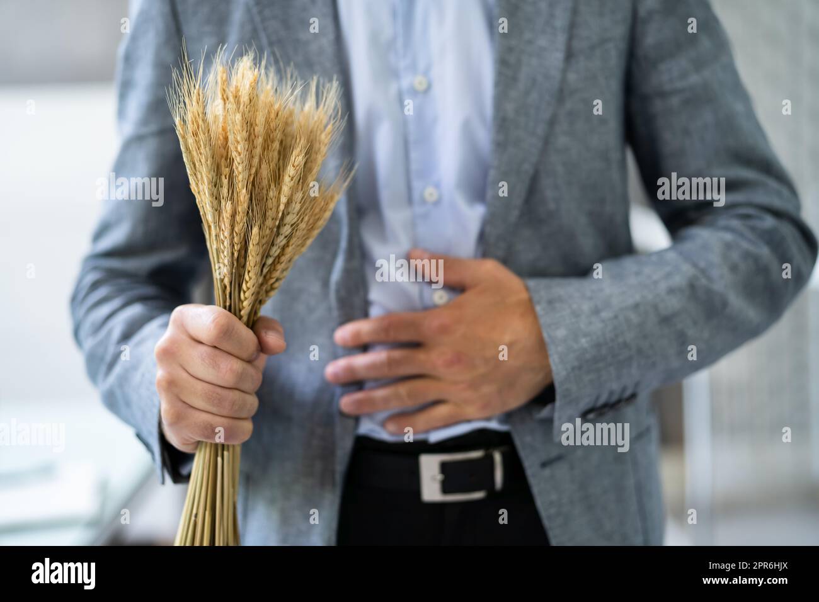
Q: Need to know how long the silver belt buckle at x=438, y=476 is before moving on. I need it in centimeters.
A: 8.1
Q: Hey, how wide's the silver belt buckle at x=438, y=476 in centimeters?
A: 4.7
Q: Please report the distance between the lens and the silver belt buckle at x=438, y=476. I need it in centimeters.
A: 89.8
